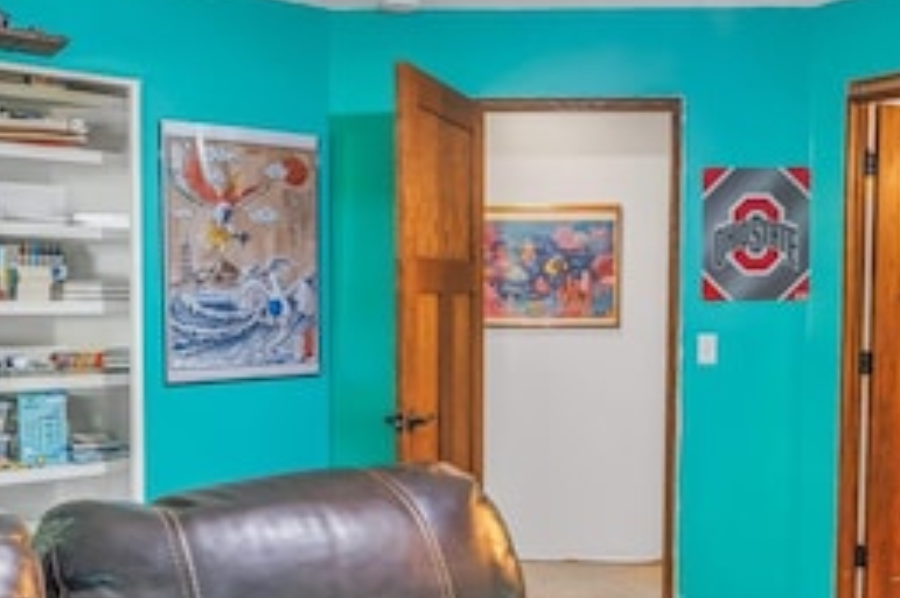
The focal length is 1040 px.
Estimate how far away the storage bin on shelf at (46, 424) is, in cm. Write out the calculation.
Edge pixels: (43, 391), (43, 465)
Physical size ≈ 22.4 cm
Size in the image = 465 − 391 = 74 px
Depth = focal length × physical size / size in the image = 1040 × 22.4 / 74 = 314.8 cm
